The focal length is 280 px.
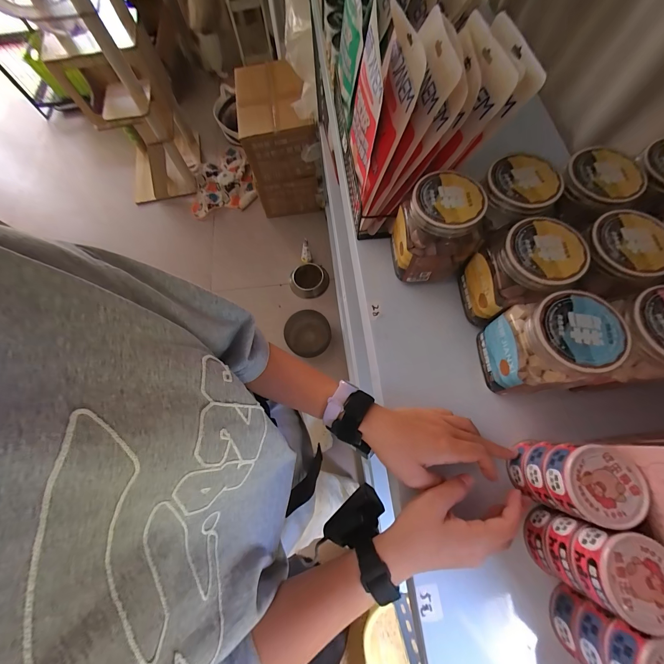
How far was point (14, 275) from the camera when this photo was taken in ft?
0.505

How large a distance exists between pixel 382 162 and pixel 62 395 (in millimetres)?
373

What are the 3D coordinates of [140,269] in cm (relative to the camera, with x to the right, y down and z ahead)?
(-17.5, -5.7, 25.8)

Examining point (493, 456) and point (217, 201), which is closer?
point (493, 456)

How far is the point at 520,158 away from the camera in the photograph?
33.3cm

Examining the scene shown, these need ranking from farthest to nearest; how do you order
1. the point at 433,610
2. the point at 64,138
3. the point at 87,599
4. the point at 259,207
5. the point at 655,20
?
the point at 64,138, the point at 259,207, the point at 655,20, the point at 433,610, the point at 87,599

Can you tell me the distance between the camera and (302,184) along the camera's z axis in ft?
4.291

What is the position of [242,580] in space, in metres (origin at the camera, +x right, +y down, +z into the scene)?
(-0.078, 0.217, 0.247)

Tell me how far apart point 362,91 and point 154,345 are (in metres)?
0.355

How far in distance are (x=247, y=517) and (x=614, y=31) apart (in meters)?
0.852

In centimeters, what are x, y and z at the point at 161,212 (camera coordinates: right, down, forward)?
(-97.7, -68.5, 162.4)

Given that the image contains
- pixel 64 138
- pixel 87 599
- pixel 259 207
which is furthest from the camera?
pixel 64 138

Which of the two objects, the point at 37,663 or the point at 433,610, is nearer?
the point at 37,663

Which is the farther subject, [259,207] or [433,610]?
[259,207]

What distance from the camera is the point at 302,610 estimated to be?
10.40 inches

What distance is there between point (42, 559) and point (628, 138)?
0.784 meters

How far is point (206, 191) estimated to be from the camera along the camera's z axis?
1.494m

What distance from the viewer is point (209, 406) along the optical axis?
0.721 ft

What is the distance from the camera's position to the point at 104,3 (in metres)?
1.031

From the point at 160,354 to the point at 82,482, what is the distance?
0.084m

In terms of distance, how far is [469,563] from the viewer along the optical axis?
0.855 feet

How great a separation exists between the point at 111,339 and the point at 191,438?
8.4 centimetres

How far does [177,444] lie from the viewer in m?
0.190
